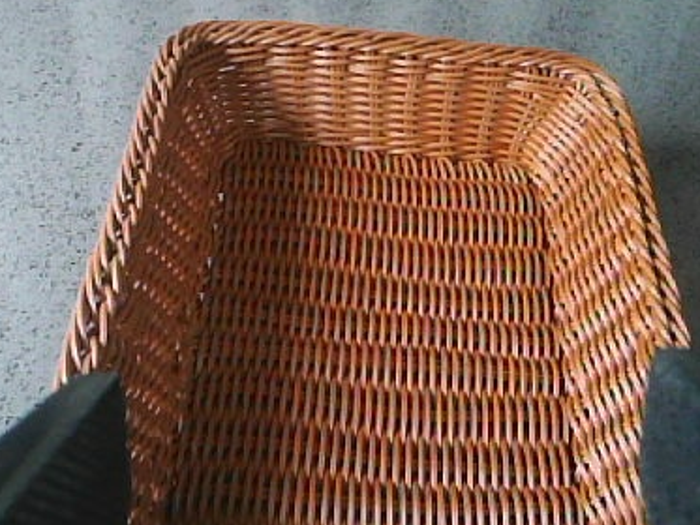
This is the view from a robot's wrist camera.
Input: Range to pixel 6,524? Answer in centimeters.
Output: approximately 8.1 cm
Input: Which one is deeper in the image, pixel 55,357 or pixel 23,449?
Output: pixel 55,357
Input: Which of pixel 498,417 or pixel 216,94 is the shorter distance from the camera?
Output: pixel 498,417
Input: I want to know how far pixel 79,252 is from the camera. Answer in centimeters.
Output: approximately 46.5 cm
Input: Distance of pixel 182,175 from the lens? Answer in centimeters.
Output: approximately 45.1 cm
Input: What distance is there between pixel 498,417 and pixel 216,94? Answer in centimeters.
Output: approximately 22.4 cm
